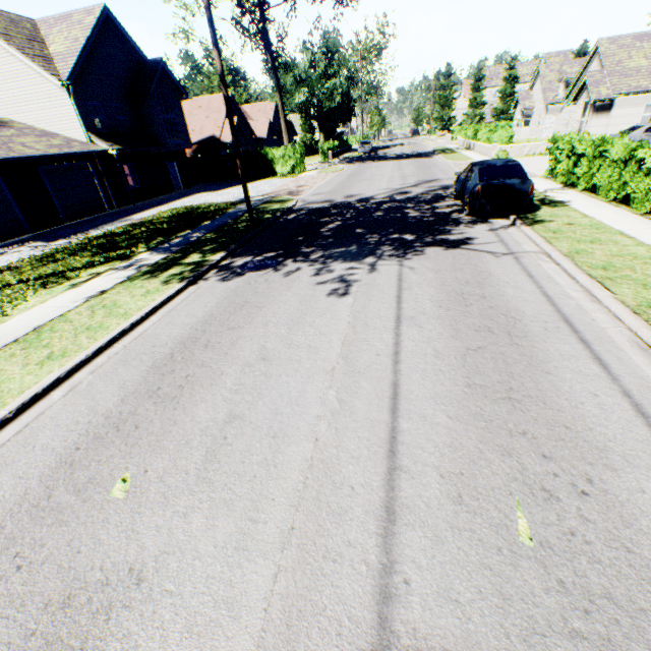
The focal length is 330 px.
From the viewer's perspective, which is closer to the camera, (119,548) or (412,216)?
(119,548)

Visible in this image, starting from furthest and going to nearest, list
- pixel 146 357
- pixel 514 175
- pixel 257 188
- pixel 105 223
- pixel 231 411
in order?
pixel 257 188 → pixel 105 223 → pixel 514 175 → pixel 146 357 → pixel 231 411

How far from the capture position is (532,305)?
5887mm

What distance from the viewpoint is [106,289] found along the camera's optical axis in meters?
8.48

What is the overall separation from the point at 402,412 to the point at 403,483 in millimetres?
948

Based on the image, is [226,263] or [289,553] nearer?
[289,553]

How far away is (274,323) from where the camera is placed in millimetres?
6211

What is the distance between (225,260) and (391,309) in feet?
19.5

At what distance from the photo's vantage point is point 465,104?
77688 mm

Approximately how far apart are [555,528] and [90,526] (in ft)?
13.9

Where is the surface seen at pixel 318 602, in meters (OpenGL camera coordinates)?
(-0.05, -2.08, -2.45)

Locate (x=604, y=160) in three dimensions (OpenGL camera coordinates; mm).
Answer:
(9831, 5820, -11461)

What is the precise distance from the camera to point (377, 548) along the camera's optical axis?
2.72 m

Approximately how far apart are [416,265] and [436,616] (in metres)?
6.88

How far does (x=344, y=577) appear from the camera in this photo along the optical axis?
8.43 ft

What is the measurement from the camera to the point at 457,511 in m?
2.92

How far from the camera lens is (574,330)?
5.13 meters

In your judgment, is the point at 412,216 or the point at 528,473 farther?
the point at 412,216

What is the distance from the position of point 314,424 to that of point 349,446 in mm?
527

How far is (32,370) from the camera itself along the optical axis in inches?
214

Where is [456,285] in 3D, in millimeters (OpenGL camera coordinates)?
(2767, 851, -6891)

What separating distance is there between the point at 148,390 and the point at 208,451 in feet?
5.79

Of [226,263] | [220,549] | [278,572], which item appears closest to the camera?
[278,572]
